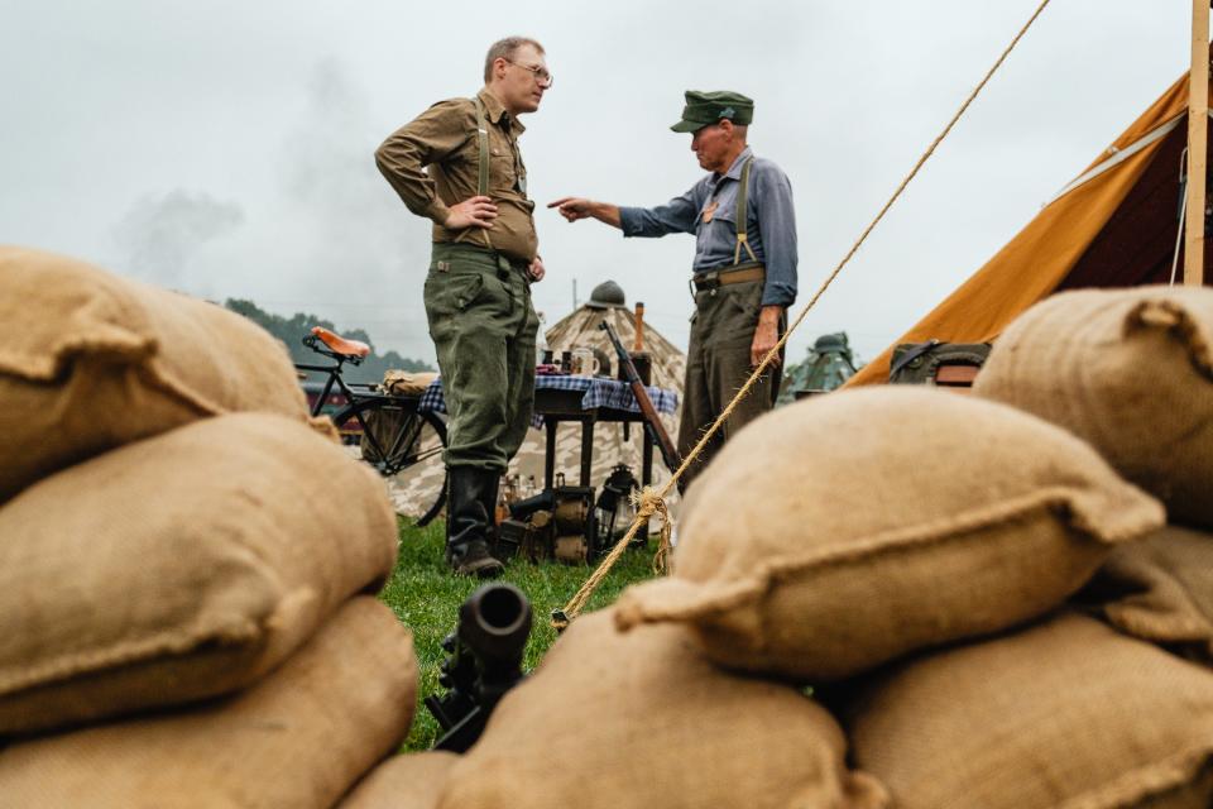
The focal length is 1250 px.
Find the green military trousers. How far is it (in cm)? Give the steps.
Position in the image: (483, 350)
Opposite edges: (473, 247), (493, 469)
Apparent size = √((493 − 473)² + (469 − 247)²) = 223 px
Actual size ≈ 71.4 cm
Depth = focal length × actual size ÷ apparent size = 1250 × 71.4 ÷ 223 = 400.2 cm
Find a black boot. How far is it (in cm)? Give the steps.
Position in the image: (471, 521)
Opposite edges: (470, 467), (471, 575)
Apparent size = √((471 − 470)² + (575 − 467)²) = 108 px
Actual size ≈ 35.1 cm
Depth = focal length × actual size ÷ apparent size = 1250 × 35.1 ÷ 108 = 406.2 cm
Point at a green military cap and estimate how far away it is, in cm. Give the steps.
Position in the image: (714, 109)
Opposite edges: (670, 128), (753, 104)
Apparent size = √((753 − 670)² + (128 − 104)²) = 86 px
Actual size ≈ 30.6 cm
Depth = focal length × actual size ÷ apparent size = 1250 × 30.6 ÷ 86 = 444.8 cm
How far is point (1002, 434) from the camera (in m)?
1.771
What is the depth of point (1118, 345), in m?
1.793
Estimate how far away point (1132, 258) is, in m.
4.529
